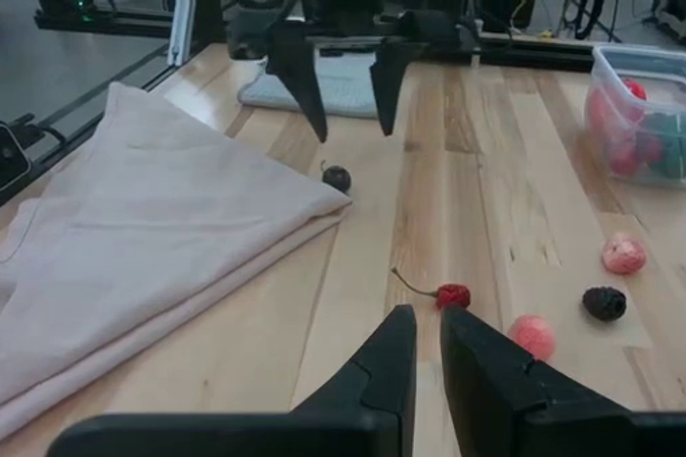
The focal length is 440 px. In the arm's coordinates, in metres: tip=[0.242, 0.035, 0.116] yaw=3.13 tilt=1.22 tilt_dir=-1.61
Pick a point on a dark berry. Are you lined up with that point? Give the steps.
Dark berry: at (603, 303)
Where the gripper would land if it went straight down: below the image
Error right in the image ≈ 0.140 m
Error up in the image ≈ 0.120 m
Image right, in the arm's axes = (cos(yaw), sin(yaw)) = (cos(3.13), sin(3.13)) = (-1.000, 0.012)
Image up, in the arm's axes = (-sin(yaw), cos(yaw)) = (-0.012, -1.000)
Move = error right · image right + error up · image up = 0.140 · (-1.000, 0.012) + 0.120 · (-0.012, -1.000) = (-0.141, -0.118) m
New position = tip + move = (0.242, 0.035) + (-0.141, -0.118) = (0.101, -0.083) m
Length of the move = √((-0.141)² + (-0.118)²) = 0.184 m
Lined up (within 0.02 m)? 0.184 ≥ 0.02, so no
